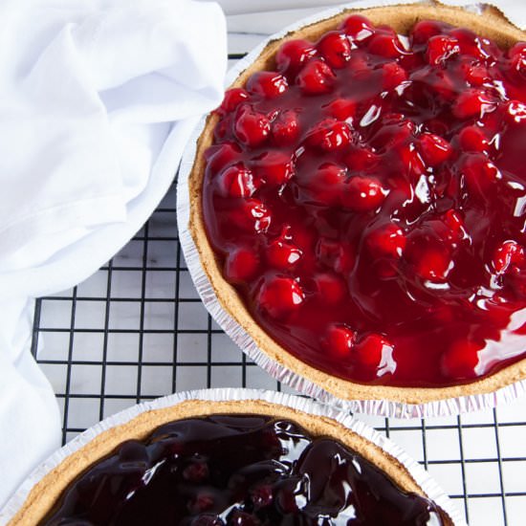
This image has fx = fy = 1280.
How far does the camera sit from the red cherry at (280, 295) in centimeters? Just the number.
56.1
How far does the camera sit from the surface at (506, 315) in centimeters? Just the number.
55.6
How far does the camera sit from the surface at (30, 136) in centimeters? Just the number.
57.8
How far does the camera sit from the surface at (499, 212) in centimeters? Just the number.
56.5
How far does the camera sit from the surface at (468, 296) in centimeters? Just the number.
55.5
distance the red cherry at (280, 295) and the surface at (30, 136)
Answer in centimeters. Just the number.
13.5
